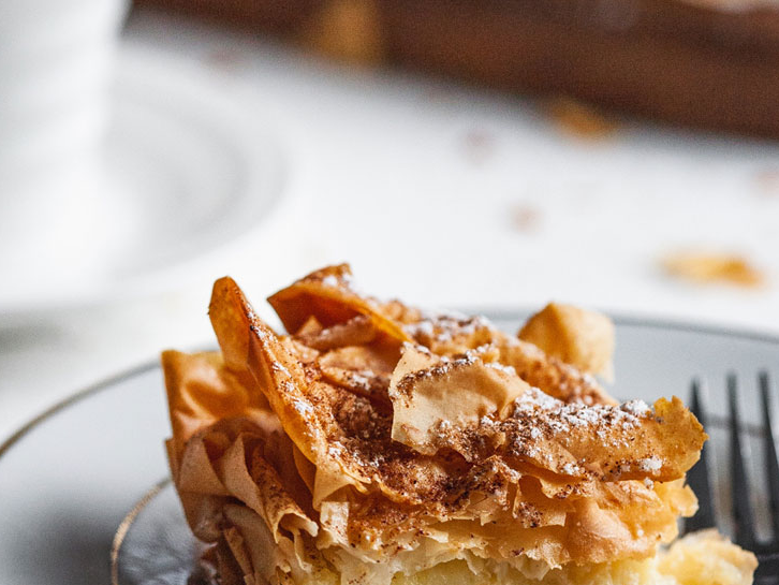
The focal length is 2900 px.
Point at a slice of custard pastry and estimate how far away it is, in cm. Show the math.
Location: (438, 494)
Edge pixels: (175, 426), (752, 575)
Apparent span = sqrt((752 - 175)^2 + (575 - 426)^2) = 596 px
Physical span: about 9.9 cm
Distance = focal length * physical span / apparent span = 2900 * 9.9 / 596 = 48.2 cm
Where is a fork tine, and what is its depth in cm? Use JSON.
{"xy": [775, 468], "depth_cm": 52.2}
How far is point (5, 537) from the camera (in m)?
0.488
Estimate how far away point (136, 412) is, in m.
0.534
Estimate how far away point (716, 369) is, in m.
0.553
